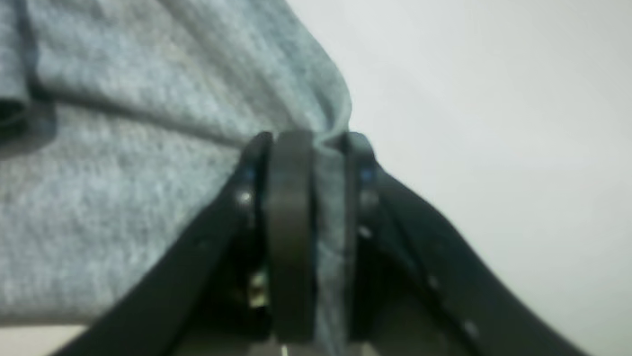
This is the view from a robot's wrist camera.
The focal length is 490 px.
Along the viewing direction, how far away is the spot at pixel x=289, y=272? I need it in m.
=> 0.09 m
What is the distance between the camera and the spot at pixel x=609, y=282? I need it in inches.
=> 5 in
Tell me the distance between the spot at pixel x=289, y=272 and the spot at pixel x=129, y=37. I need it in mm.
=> 70 mm
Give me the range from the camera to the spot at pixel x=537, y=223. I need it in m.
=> 0.12 m
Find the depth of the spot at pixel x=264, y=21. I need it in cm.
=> 12 cm
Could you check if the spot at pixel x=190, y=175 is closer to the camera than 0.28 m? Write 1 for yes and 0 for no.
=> 1
